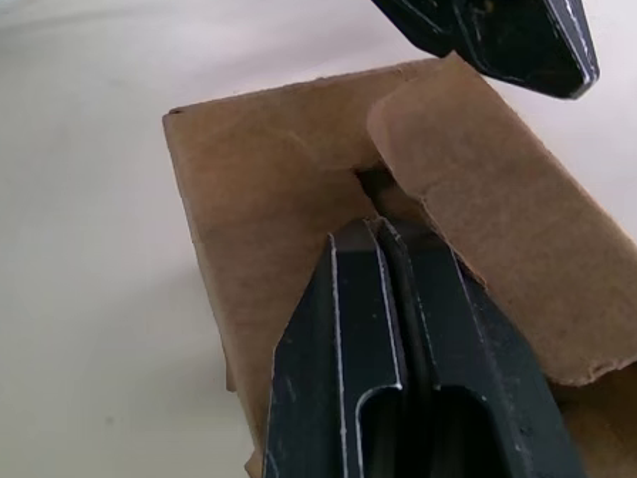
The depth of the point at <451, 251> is 9 centimeters.
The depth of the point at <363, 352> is 6 centimeters.
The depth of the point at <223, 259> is 11 centimeters.
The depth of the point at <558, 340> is 8 centimeters.
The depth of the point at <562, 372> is 8 centimeters.
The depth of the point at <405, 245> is 9 centimeters.
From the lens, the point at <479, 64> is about 10 centimeters away.
